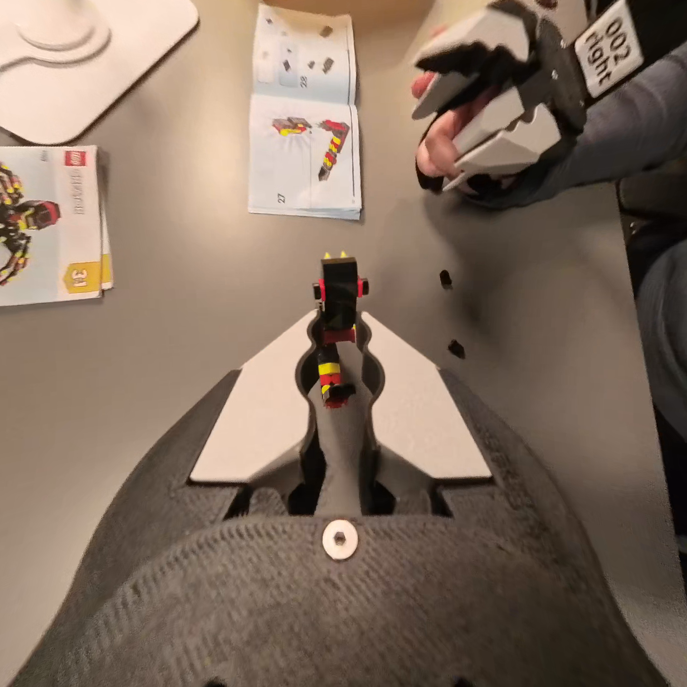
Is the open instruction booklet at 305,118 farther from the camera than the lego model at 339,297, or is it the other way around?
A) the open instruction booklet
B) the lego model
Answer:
A) the open instruction booklet
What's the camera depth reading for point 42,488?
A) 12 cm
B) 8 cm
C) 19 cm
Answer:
C) 19 cm
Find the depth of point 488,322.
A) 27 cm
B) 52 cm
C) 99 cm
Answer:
A) 27 cm
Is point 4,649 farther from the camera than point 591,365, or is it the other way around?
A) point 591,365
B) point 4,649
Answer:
A) point 591,365
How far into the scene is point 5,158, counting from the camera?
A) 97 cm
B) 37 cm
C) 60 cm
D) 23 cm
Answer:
D) 23 cm
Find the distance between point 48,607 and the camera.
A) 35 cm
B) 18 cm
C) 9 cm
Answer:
B) 18 cm
